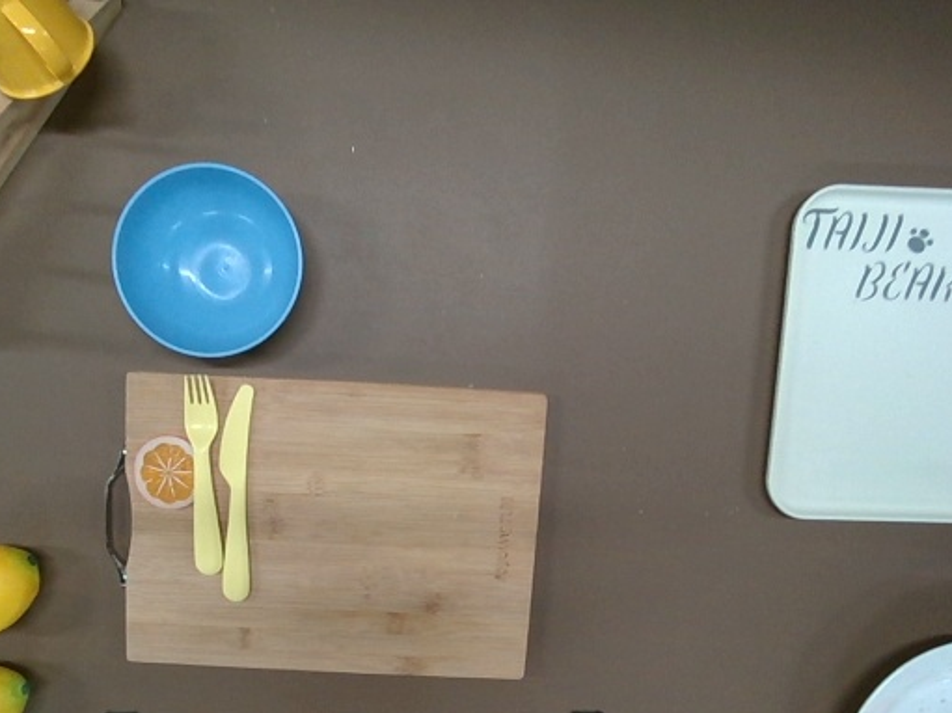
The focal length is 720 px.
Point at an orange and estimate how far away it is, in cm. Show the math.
Position in the image: (163, 470)
Endpoints: (163, 436), (163, 507)
Size in the image = 507 - 436 = 71 px
Physical size ≈ 5.6 cm
Distance = focal length · physical size / size in the image = 720 · 5.6 / 71 = 56.8 cm
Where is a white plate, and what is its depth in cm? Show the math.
Position in the image: (884, 401)
Endpoints: (879, 520), (887, 189)
Size in the image = √((887 - 879)² + (520 - 189)²) = 331 px
Physical size ≈ 26.9 cm
Distance = focal length · physical size / size in the image = 720 · 26.9 / 331 = 58.5 cm
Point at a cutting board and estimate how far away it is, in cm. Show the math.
Position in the image: (394, 494)
Endpoints: (133, 516), (535, 537)
Size in the image = √((535 - 133)² + (537 - 516)²) = 403 px
Physical size ≈ 32.4 cm
Distance = focal length · physical size / size in the image = 720 · 32.4 / 403 = 57.9 cm
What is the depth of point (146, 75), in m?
0.55
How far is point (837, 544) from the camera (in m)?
0.61
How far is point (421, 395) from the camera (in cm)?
56.9
